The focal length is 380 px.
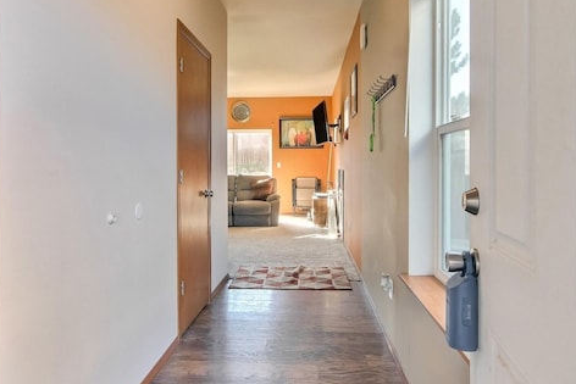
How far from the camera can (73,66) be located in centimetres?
130

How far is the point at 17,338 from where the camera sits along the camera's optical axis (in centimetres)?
108

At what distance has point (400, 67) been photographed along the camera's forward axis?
6.42 feet

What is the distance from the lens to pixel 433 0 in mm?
1711

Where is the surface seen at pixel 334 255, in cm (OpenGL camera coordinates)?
(59, -79, -494)

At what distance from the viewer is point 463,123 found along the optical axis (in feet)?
4.86

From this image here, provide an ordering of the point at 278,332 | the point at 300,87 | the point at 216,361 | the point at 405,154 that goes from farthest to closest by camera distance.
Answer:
the point at 300,87 > the point at 278,332 > the point at 216,361 > the point at 405,154

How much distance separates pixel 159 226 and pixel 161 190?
0.20 m

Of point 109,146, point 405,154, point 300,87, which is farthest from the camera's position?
point 300,87

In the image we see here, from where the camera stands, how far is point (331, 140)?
7.25 m

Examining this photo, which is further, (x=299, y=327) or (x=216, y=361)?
(x=299, y=327)

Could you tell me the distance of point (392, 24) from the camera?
217cm

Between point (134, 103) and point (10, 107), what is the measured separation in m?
0.82

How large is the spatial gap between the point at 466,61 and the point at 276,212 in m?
5.94

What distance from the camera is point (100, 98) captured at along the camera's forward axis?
1.50 meters

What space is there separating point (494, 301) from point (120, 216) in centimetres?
147

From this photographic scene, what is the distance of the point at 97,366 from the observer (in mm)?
1518

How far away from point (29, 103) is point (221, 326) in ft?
6.76

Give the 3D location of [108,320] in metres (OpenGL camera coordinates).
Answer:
(-0.74, -0.52, -1.59)

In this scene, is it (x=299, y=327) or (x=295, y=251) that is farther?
(x=295, y=251)

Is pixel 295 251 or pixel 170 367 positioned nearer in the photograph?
pixel 170 367

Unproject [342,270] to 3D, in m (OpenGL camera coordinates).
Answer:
(0.58, -0.84, -4.25)

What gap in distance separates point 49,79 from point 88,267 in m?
0.69
